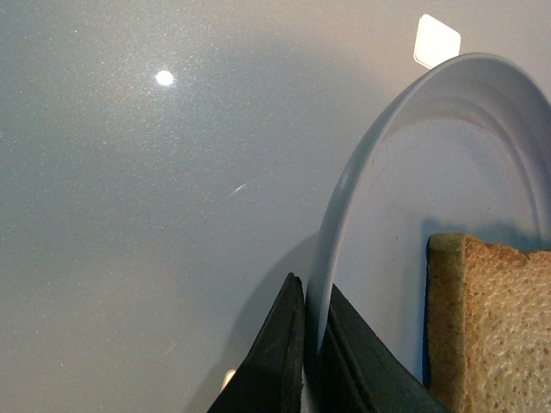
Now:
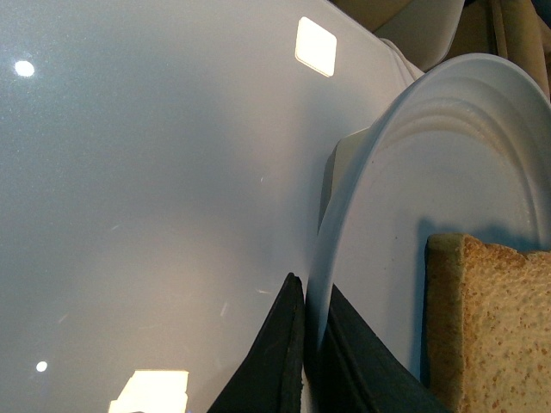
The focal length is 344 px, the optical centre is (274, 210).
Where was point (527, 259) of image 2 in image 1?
moved
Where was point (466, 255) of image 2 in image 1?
moved
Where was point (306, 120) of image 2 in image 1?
out of view
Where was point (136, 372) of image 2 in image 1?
out of view
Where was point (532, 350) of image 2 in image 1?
moved
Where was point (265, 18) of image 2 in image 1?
out of view
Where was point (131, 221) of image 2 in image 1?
hidden
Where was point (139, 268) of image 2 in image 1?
hidden
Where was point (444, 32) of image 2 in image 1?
out of view
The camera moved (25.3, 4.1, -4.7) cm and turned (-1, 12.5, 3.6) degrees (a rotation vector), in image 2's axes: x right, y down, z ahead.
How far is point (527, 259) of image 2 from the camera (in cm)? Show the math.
Match in image 1: it moved, so can't triangulate
Depth ≈ 15.4 cm
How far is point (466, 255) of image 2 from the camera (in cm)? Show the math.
Match in image 1: it moved, so can't triangulate
Depth ≈ 13.2 cm
